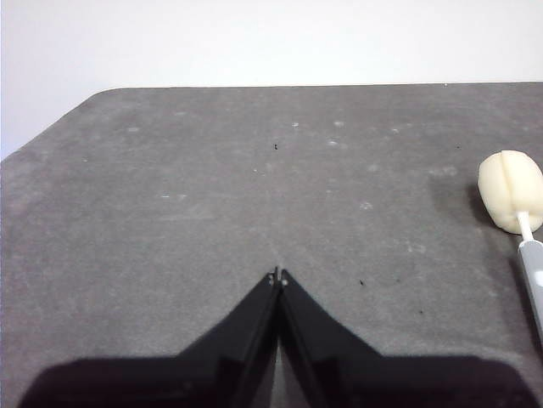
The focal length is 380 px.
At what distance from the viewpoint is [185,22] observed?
2.220 ft

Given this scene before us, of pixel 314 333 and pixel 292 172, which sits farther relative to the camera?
pixel 292 172

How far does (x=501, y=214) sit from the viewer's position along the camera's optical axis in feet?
1.104

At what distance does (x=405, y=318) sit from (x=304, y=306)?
19.0cm

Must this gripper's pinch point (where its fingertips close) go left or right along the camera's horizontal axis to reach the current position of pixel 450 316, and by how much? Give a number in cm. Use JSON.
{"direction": "right", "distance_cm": 11.9}

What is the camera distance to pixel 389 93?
68.3cm

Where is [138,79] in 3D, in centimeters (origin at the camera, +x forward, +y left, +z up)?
(72.9, 26.2, 23.6)

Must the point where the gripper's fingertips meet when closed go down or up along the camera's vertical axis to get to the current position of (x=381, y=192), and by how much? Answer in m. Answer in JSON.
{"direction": "up", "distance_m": 0.040}

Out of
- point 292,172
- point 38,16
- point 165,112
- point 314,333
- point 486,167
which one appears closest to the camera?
point 314,333

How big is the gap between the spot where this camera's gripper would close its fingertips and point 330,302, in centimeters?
15.8

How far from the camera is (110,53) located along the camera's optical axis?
0.706 meters

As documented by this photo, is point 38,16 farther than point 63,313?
Yes

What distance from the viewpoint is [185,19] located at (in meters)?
0.674

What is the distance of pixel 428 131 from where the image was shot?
21.32 inches

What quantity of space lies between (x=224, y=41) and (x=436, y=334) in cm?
61.1

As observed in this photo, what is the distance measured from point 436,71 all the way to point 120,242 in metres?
0.633

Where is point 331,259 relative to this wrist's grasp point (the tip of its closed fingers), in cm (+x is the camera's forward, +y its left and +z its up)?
(18.6, -4.4, -1.9)

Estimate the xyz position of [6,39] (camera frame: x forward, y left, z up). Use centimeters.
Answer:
(69.4, 49.1, 29.9)

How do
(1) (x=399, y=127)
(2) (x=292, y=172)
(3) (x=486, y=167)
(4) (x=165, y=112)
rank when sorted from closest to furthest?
(3) (x=486, y=167) < (2) (x=292, y=172) < (1) (x=399, y=127) < (4) (x=165, y=112)

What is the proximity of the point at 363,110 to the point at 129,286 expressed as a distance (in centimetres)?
45.4

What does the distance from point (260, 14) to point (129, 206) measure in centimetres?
44.5

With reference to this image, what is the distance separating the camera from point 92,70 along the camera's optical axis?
0.722m

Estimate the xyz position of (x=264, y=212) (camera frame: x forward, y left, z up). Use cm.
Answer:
(37.9, 1.4, -0.7)

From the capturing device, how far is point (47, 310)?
0.278m

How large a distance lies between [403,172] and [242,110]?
0.297 meters

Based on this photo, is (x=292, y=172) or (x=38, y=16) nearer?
(x=292, y=172)

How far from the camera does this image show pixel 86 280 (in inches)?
11.94
